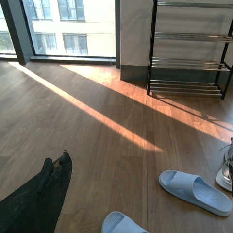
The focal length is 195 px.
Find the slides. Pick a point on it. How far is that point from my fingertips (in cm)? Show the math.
Where the fingertips would meet: at (148, 159), depth: about 10.2 cm
Slides: at (195, 192), depth: about 62.9 cm
Forward = object depth - fingertip depth = 62.9 - 10.2 = 52.7 cm
Right of the fingertips: about 20.0 cm
Down from the fingertips: about 21.6 cm
Total distance = sqrt(forward^2 + right^2 + down^2) = sqrt(52.7^2 + 20.0^2 + 21.6^2) = 60.4 cm
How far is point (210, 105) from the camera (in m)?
1.152
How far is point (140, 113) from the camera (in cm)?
106.1
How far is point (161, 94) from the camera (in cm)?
125.7
